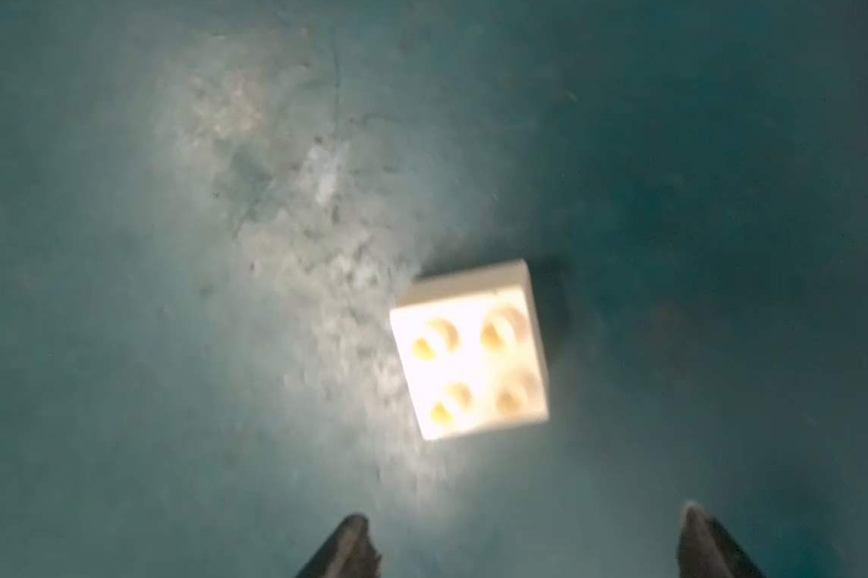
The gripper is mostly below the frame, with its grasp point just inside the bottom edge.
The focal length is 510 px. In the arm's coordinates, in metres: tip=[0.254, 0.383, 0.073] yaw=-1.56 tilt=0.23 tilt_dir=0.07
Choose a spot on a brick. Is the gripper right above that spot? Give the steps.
Brick: pixel (470, 350)
Spot straight below the gripper: (514, 398)
Error right in the picture ≈ -0.011 m
Error up in the picture ≈ 0.022 m
Picture right, in the arm's axes = (cos(yaw), sin(yaw)) = (cos(-1.56), sin(-1.56)) = (0.011, -1.000)
Picture up, in the arm's axes = (-sin(yaw), cos(yaw)) = (1.000, 0.011)
Move = error right * picture right + error up * picture up = -0.011 * (0.011, -1.000) + 0.022 * (1.000, 0.011) = (0.022, 0.011) m
New position = tip + move = (0.254, 0.383) + (0.022, 0.011) = (0.276, 0.394) m
Length of the move = sqrt(0.022^2 + 0.011^2) = 0.025 m
Lined up (within 0.02 m)? 0.025 >= 0.02, so no
